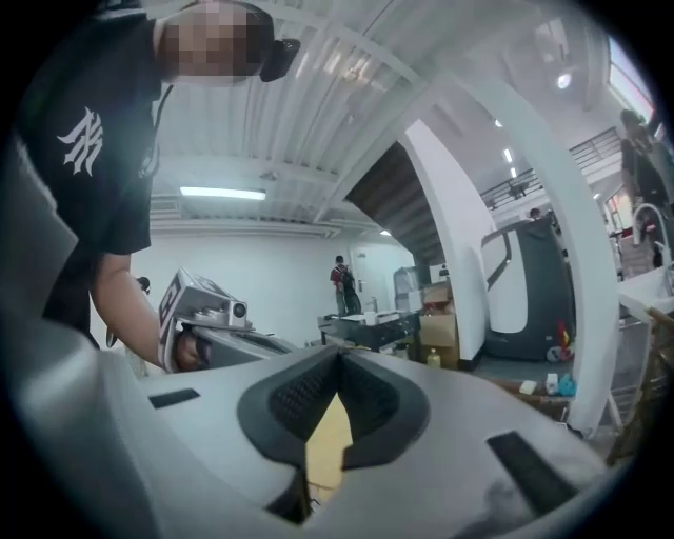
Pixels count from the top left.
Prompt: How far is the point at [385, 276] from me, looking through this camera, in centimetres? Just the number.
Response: 428.2

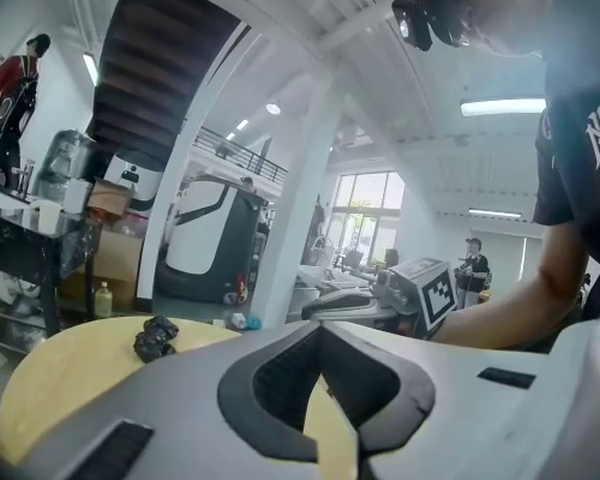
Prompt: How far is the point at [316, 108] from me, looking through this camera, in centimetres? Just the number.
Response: 141.3

